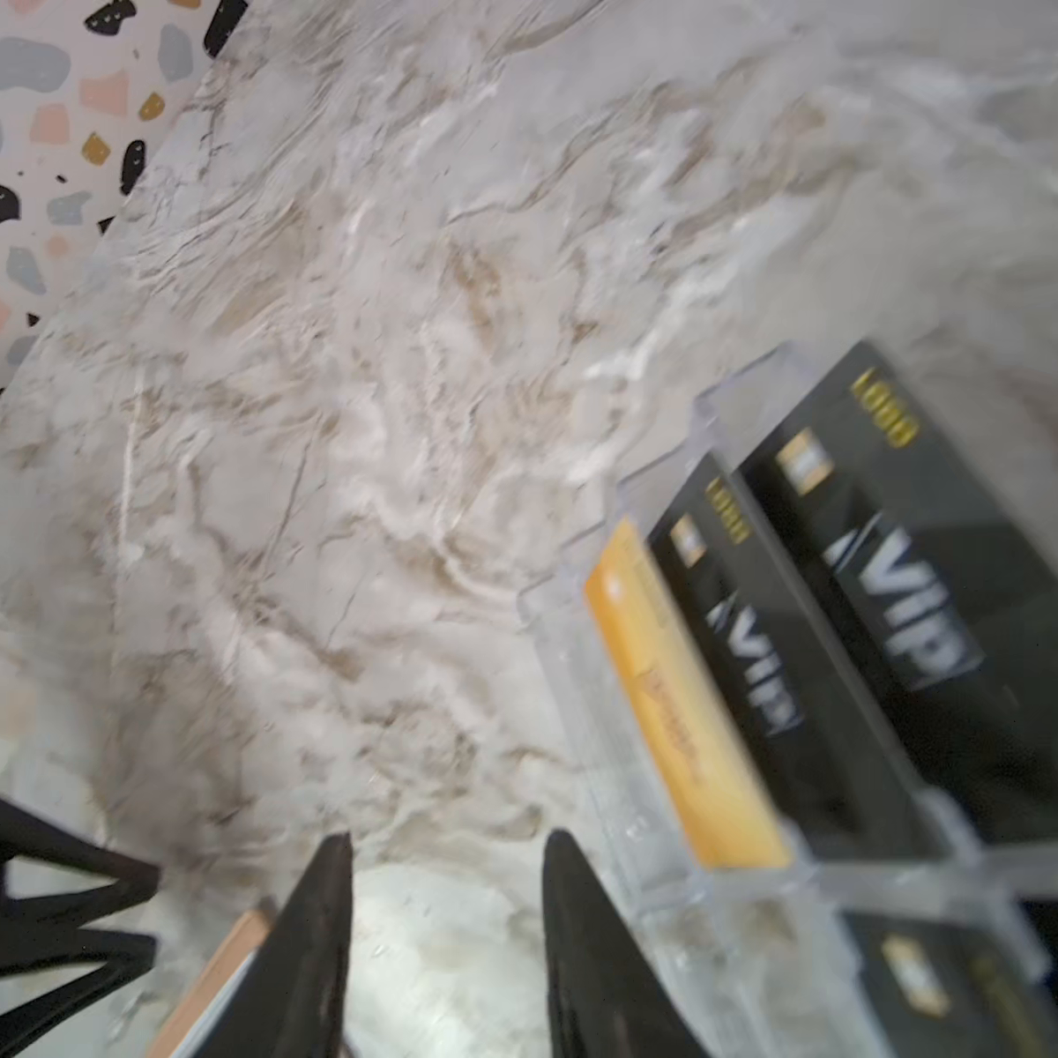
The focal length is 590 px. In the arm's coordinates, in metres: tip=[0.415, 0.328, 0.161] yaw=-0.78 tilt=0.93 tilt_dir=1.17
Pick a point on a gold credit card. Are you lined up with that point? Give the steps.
Gold credit card: pixel (726, 813)
Where the gripper would land if it went straight down: (624, 818)
Gap right in the image ≈ 0.037 m
Gap up in the image ≈ 0.004 m
Image right, in the arm's axes = (cos(yaw), sin(yaw)) = (cos(-0.78), sin(-0.78)) = (0.711, -0.703)
Image up, in the arm's axes = (-sin(yaw), cos(yaw)) = (0.703, 0.711)
Move = gap right * image right + gap up * image up = 0.037 * (0.711, -0.703) + 0.004 * (0.703, 0.711) = (0.029, -0.023) m
Goal = tip + move = (0.415, 0.328) + (0.029, -0.023) = (0.444, 0.305) m
Distance to move = sqrt(0.029^2 + (-0.023)^2) = 0.037 m
Lined up (within 0.02 m)? 0.037 >= 0.02, so no
